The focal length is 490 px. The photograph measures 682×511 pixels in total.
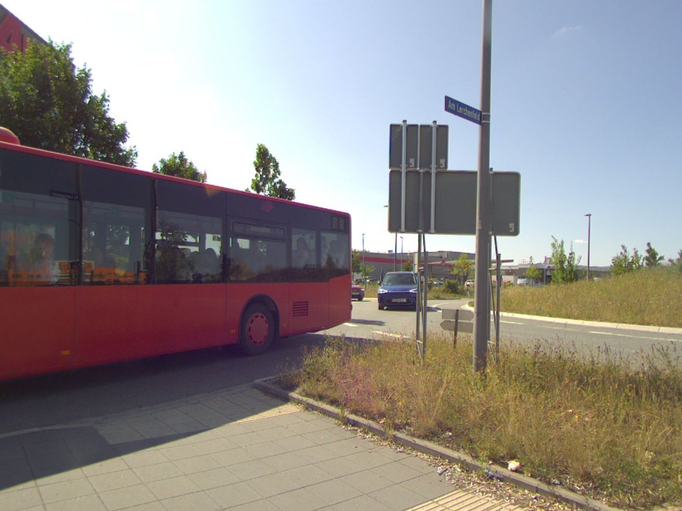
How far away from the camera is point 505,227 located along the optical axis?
7324 millimetres

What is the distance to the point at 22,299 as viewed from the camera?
206 inches

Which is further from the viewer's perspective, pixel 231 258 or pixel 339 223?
pixel 339 223

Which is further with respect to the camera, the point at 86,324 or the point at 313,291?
the point at 313,291

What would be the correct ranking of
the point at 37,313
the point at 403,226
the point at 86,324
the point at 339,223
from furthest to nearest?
1. the point at 339,223
2. the point at 403,226
3. the point at 86,324
4. the point at 37,313

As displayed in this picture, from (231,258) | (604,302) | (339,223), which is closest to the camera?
(231,258)

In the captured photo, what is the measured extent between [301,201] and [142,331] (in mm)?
4397

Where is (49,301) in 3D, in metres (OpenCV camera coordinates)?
(-3.42, 0.52, 5.50)

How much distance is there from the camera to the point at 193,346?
7457mm

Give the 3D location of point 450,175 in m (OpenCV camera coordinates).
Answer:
(1.58, -1.13, 7.32)

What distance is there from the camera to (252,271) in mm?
8755

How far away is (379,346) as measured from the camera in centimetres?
717

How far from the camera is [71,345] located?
5.75 meters

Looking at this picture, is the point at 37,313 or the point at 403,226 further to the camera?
the point at 403,226

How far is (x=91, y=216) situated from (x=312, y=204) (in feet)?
14.1

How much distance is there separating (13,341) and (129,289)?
5.14ft

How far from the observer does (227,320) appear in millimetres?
7991

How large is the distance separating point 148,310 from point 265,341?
2718 mm

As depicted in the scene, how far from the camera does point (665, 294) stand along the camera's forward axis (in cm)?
1659

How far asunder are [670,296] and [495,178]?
12.3 meters

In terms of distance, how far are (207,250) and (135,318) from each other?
3700 mm

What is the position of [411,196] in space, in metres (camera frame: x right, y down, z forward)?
(1.01, -0.82, 7.23)

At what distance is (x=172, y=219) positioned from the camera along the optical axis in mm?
9876
